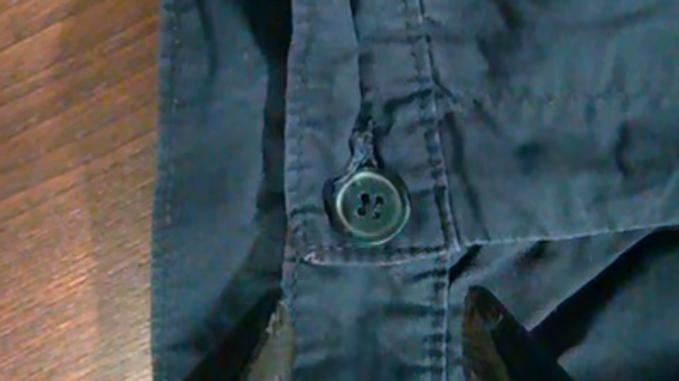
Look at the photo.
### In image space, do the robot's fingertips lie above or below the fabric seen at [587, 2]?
below

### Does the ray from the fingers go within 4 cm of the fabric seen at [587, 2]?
no

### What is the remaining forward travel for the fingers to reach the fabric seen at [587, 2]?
about 6 cm

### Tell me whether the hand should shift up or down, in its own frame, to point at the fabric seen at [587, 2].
up

